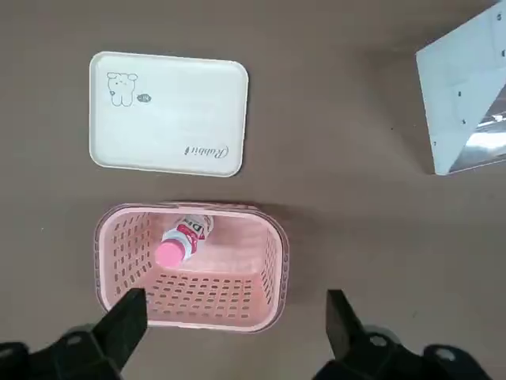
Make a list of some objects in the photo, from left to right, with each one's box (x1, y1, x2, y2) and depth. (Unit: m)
white plastic lid: [89, 51, 248, 177], 0.603 m
pink plastic basket: [95, 203, 289, 332], 0.633 m
white bottle pink cap: [155, 239, 185, 268], 0.438 m

